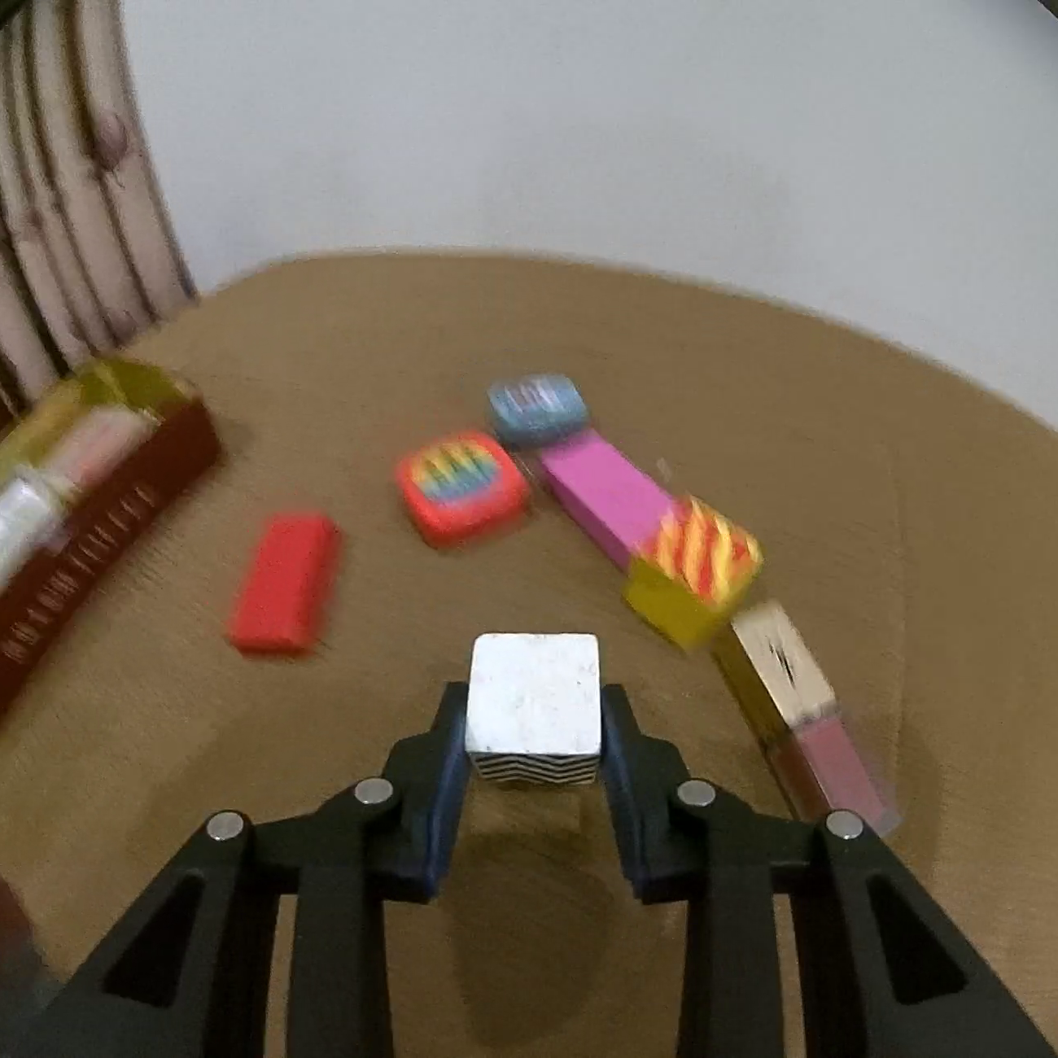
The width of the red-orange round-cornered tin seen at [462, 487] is 4.7 centimeters.
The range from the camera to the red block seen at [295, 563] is 18.1 centimeters.
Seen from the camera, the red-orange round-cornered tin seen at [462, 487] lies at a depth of 20.0 centimeters.
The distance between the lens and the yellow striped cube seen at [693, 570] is 14.9 centimeters.
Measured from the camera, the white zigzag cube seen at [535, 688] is 11.6 centimeters away.
